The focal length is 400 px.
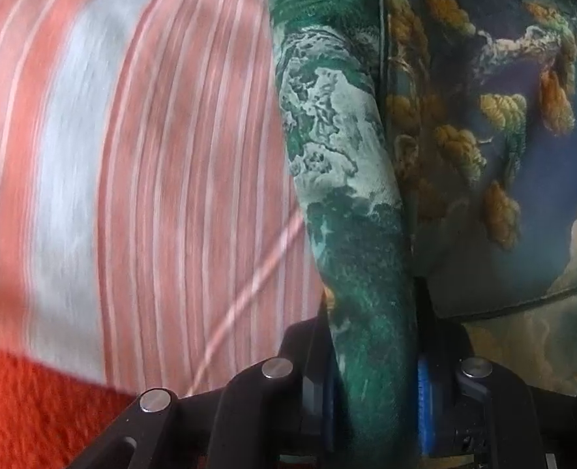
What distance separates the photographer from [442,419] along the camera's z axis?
64 mm

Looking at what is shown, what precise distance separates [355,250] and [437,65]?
83 millimetres

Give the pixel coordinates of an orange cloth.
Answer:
(51, 436)

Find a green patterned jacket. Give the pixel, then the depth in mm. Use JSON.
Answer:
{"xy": [513, 122], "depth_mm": 121}

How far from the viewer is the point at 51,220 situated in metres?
0.121

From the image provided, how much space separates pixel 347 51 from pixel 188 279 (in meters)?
0.081

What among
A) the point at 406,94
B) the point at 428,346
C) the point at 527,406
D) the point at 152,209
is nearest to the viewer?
the point at 527,406

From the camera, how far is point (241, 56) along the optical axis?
0.136 meters

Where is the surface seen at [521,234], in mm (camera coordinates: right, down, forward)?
(76, 1, 117)

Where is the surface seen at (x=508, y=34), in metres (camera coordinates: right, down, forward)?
(0.086, -0.080, 0.129)

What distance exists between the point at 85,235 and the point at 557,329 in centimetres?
16.0

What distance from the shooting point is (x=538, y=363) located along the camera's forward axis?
110 mm

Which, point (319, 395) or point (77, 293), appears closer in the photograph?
point (319, 395)

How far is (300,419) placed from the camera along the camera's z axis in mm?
71

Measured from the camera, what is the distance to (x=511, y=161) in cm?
12.0

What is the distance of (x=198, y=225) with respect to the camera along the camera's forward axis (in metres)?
0.126

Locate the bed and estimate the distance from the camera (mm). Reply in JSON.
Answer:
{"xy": [51, 70], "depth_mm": 122}

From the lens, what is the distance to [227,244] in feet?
0.412

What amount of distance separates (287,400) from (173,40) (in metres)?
0.125

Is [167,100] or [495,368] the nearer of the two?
[495,368]
